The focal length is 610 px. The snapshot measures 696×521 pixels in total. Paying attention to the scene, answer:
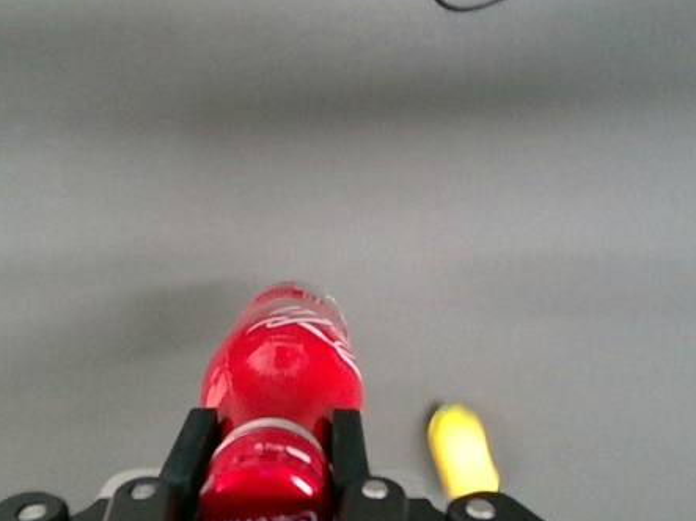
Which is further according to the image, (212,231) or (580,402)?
(580,402)

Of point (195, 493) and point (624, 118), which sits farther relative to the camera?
point (624, 118)

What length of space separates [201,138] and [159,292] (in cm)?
13.0

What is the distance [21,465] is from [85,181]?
0.827 feet

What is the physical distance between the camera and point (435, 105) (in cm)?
48.4

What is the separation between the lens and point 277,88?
0.47 m

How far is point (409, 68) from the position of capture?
0.48 metres

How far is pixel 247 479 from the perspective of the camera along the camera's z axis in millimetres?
117

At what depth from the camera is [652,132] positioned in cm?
50.8

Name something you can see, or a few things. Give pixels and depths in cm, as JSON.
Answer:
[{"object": "bottle", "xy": [277, 369], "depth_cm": 15.8}]

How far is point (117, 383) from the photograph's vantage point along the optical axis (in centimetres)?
49.9

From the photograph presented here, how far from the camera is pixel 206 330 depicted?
498 millimetres

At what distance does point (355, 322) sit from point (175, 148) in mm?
205

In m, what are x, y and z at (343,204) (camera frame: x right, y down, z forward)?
(-0.004, -0.045, 0.491)

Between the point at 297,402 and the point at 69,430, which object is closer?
the point at 297,402

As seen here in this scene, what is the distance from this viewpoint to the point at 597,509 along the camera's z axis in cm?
56.8

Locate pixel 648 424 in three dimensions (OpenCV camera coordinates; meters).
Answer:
(0.264, 0.145, 0.558)

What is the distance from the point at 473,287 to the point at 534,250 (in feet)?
0.20
